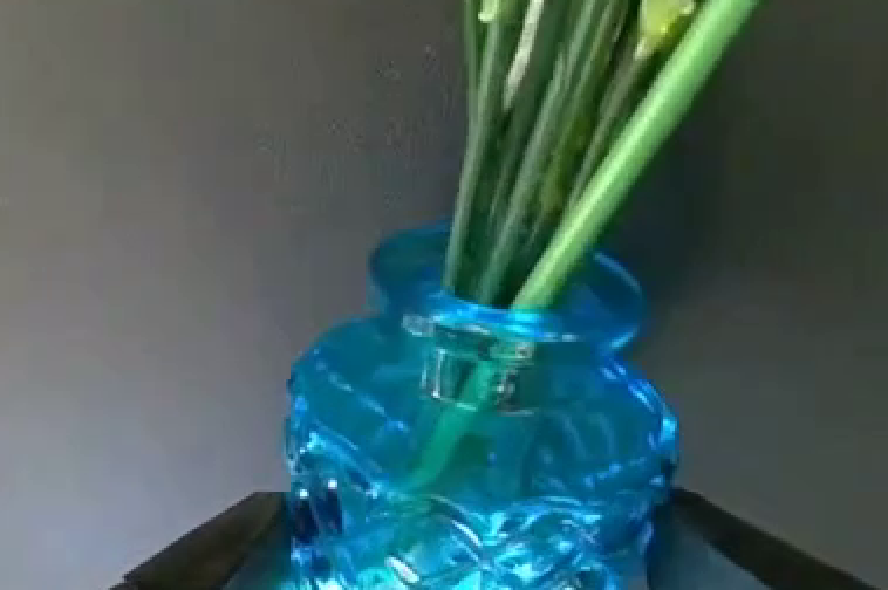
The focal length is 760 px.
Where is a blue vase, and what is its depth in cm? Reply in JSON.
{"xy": [483, 436], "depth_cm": 8.3}
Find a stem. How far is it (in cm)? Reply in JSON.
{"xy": [561, 256], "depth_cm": 7.9}
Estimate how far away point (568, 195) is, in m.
0.079
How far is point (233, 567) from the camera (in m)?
0.077
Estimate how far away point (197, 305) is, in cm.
12.2
